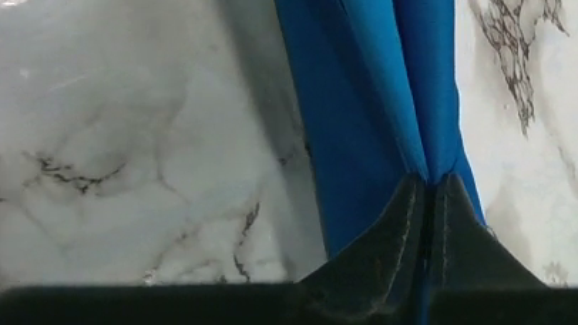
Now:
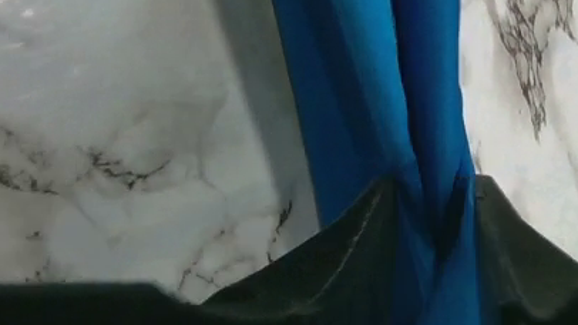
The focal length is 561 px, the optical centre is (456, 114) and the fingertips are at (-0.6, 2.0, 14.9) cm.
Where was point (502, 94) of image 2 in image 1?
[486, 89]
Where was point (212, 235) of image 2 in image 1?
[173, 239]
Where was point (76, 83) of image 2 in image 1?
[22, 87]
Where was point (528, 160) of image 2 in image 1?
[516, 156]
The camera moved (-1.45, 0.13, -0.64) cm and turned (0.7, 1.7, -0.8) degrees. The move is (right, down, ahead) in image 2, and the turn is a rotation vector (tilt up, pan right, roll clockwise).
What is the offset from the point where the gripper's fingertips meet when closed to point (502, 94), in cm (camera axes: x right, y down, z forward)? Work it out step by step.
Match in image 1: (486, 89)
Lens distortion: small
Corrected for the turn = (486, 89) rotated by (-0.7, -1.7, 0.8) degrees = (470, 96)
Disparity in x = 470 − 502 = -32 px
Pixels from centre = 470 − 456 = 14 px
Depth = (focal length × move right − pixels from centre × move ahead) ÷ disparity = (561 × (-1.45) − 14 × (-0.64)) ÷ (-32) = (-813.45 − (-8.96)) ÷ (-32) = -804.49 ÷ (-32) = 25.1 cm
Right of the camera = (x − centre x) × depth ÷ focal length = (502 − 456) × 25.1 ÷ 561 = 2.1 cm
Down from the camera = (y − centre y) × depth ÷ focal length = (94 − 114) × 25.1 ÷ 561 = -0.9 cm
Offset = (right, down, depth) − fingertips = (2.1, -0.9, 25.1) − (-0.6, 2.0, 14.9) = (2.7, -2.9, 10.2) cm
Between the fingers? no
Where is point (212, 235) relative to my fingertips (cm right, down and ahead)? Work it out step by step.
Match in image 1: (173, 239)
Lens distortion: small
Corrected for the turn = (173, 239) rotated by (-0.7, -1.7, 0.8) degrees = (149, 244)
Disparity in x = 149 − 212 = -63 px
Pixels from centre = 149 − 456 = -307 px
Depth = (focal length × move right − pixels from centre × move ahead) ÷ disparity = (561 × (-1.45) − (-307) × (-0.64)) ÷ (-63) = (-813.45 − 196.48) ÷ (-63) = -1009.93 ÷ (-63) = 16.0 cm
Right of the camera = (x − centre x) × depth ÷ focal length = (212 − 456) × 16.0 ÷ 561 = -7.0 cm
Down from the camera = (y − centre y) × depth ÷ focal length = (235 − 114) × 16.0 ÷ 561 = 3.5 cm
Offset = (right, down, depth) − fingertips = (-7.0, 3.5, 16.0) − (-0.6, 2.0, 14.9) = (-6.4, 1.5, 1.1) cm
Between the fingers? no
